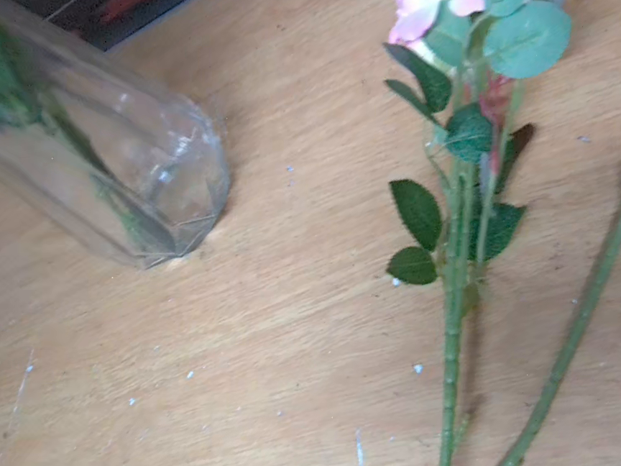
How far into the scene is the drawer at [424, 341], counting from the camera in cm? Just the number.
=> not found
At which pixel can you see the tabletop, and how far away, in cm?
=> [26, 415], 36.3cm
Report the depth value at the surface at [364, 81]. [cm] Just the number.
=> 31.5
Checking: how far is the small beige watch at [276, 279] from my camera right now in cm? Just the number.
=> no small beige watch in this image
